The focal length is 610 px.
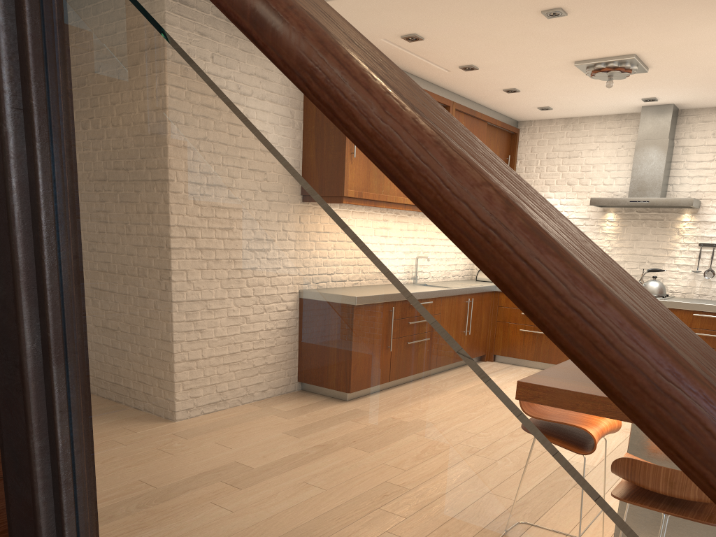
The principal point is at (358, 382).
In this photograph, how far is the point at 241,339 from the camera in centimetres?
54

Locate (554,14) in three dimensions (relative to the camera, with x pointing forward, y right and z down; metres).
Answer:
(3.79, 1.22, -2.28)

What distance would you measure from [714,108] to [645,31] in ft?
8.73

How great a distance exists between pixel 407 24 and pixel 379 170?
1280 millimetres

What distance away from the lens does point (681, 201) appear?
5.98 meters

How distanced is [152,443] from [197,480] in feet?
0.25

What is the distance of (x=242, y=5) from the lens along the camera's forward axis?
416mm

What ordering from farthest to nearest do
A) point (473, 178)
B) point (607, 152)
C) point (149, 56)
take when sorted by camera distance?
point (607, 152) > point (149, 56) > point (473, 178)

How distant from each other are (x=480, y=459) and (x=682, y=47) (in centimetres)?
513

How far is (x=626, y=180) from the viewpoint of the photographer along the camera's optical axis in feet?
21.9

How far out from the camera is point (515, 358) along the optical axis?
7.19m

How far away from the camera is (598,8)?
3.70 m

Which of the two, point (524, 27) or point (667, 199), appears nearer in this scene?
point (524, 27)

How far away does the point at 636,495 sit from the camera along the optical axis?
205cm

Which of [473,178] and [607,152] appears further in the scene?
[607,152]

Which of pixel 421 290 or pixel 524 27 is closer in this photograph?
pixel 524 27

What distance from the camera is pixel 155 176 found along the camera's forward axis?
0.57 m

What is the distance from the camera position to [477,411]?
16.2 inches

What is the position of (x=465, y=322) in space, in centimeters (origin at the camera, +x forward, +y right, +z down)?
(669, 118, -65)

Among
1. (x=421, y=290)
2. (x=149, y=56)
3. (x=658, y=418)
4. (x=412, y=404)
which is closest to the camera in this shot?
(x=658, y=418)

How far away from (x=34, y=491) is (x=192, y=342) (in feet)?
1.13

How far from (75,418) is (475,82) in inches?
227

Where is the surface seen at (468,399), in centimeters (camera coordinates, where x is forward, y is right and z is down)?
(42, 8, 1)
